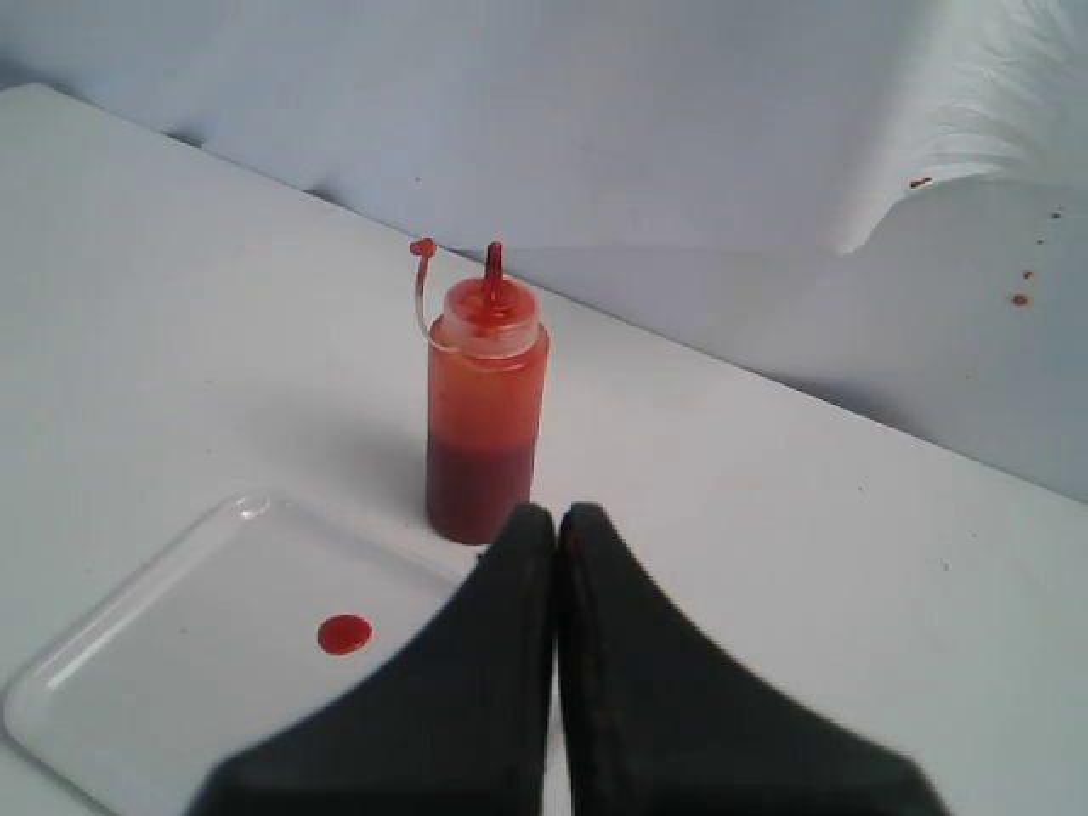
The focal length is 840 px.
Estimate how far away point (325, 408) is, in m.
0.632
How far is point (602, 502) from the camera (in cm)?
58.3
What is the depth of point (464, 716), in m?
0.064
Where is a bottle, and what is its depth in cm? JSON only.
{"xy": [485, 419], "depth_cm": 47.3}
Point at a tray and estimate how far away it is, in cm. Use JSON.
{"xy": [152, 672], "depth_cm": 45.1}
